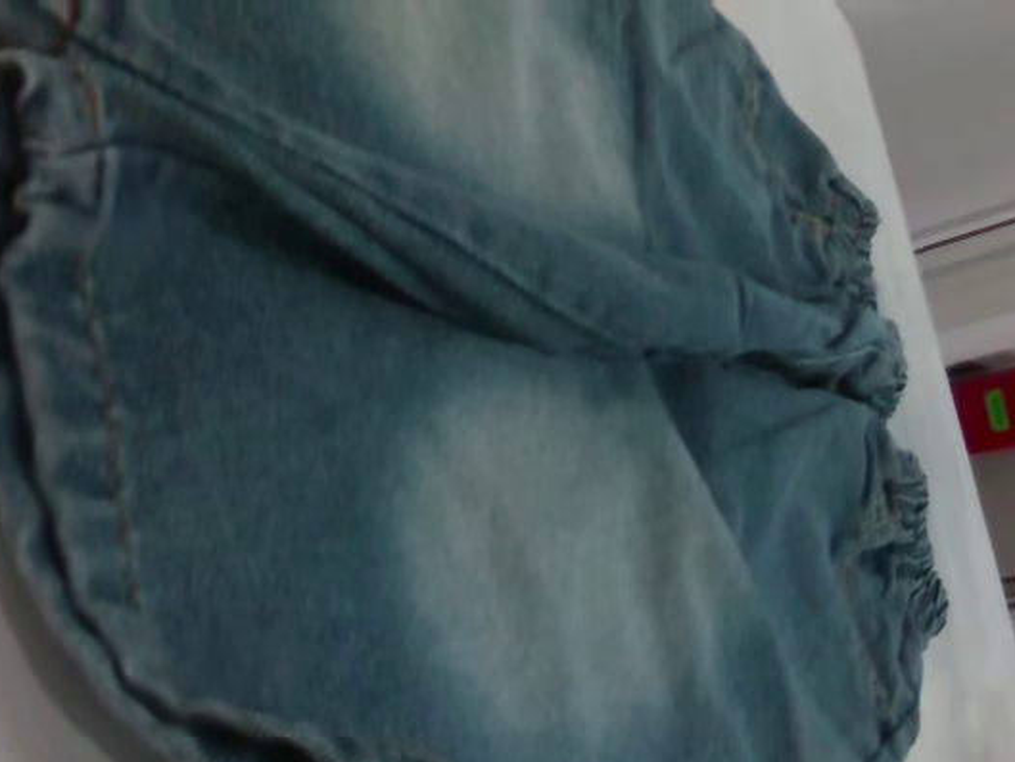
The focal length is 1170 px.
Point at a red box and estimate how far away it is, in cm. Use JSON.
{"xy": [1000, 407], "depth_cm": 245.3}
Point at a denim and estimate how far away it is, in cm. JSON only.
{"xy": [428, 365], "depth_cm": 26.0}
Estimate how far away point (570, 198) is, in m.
0.350
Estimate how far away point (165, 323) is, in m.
0.197
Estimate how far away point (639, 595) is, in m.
0.313
